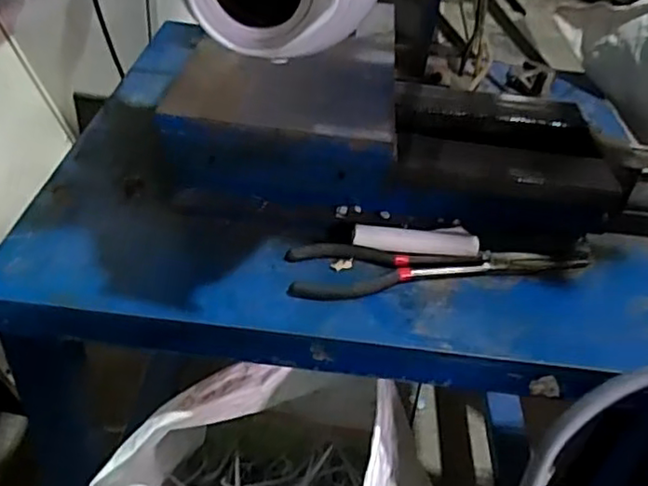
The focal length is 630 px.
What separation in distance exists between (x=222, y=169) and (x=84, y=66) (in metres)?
0.90

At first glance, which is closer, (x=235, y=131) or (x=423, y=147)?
(x=235, y=131)

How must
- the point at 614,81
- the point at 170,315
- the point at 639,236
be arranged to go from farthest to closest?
the point at 614,81, the point at 639,236, the point at 170,315

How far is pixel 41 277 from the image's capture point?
51.1cm

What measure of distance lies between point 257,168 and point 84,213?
6.85 inches

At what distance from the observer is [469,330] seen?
522 millimetres

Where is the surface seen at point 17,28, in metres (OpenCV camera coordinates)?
(-0.621, -0.435, 1.284)

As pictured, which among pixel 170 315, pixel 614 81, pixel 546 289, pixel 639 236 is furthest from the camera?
pixel 614 81

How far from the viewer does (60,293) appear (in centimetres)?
50.3

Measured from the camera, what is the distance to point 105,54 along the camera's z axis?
1.26 meters

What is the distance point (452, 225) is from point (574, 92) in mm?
415

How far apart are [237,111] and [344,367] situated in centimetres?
23.2

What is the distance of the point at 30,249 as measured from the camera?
0.54 metres

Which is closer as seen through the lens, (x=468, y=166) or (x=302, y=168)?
(x=302, y=168)

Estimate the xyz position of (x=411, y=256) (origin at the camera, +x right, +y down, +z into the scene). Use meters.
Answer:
(0.079, 0.012, 0.571)

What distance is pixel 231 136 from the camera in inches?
20.71

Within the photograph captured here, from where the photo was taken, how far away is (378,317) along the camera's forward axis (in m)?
0.52

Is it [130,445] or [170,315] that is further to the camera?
[130,445]

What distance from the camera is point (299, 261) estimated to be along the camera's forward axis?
56.3cm

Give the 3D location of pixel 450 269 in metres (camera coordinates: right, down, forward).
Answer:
(0.114, 0.024, 0.572)

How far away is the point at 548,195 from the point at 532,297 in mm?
97

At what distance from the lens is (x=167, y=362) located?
105.6cm

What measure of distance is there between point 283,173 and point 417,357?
0.626ft
